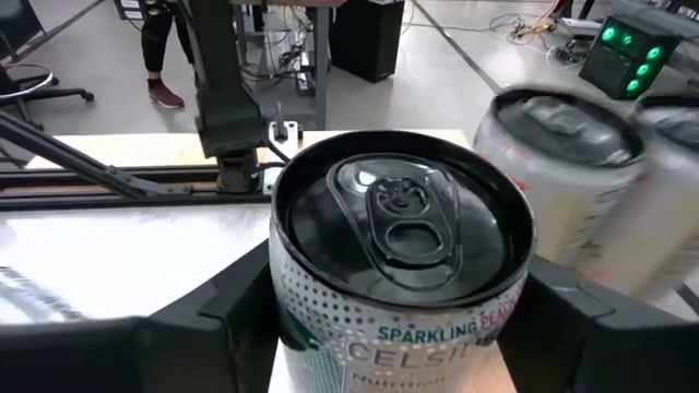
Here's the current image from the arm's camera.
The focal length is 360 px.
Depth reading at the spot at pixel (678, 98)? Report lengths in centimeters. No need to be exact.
15
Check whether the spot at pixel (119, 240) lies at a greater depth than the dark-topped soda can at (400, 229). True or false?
True
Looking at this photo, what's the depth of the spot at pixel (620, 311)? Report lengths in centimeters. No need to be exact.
6
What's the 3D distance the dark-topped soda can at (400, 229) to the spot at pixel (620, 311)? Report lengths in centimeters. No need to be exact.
4
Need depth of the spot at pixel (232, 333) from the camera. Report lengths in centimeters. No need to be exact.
6
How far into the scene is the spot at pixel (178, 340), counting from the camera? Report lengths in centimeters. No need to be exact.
5
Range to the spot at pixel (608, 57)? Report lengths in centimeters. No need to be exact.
270
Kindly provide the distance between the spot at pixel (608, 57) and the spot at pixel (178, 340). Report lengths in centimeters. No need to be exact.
351
